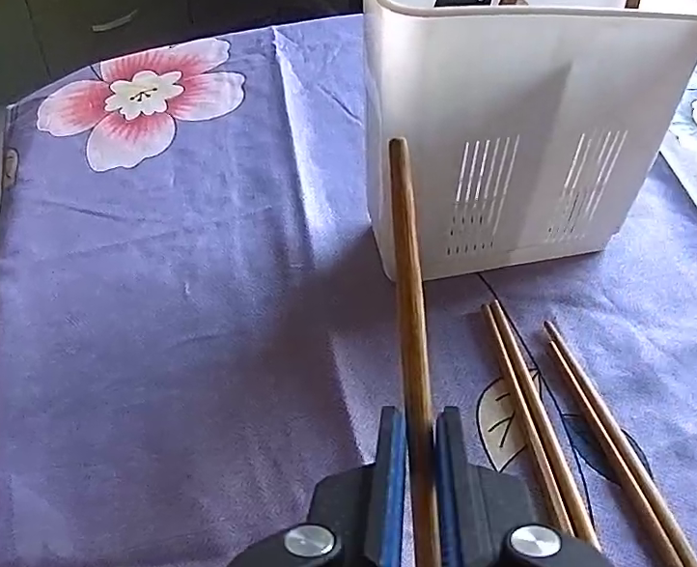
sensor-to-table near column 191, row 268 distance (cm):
31.6
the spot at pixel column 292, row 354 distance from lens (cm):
28.3
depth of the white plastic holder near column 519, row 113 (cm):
21.9
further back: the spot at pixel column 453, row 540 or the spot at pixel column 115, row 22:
spot at pixel column 115, row 22
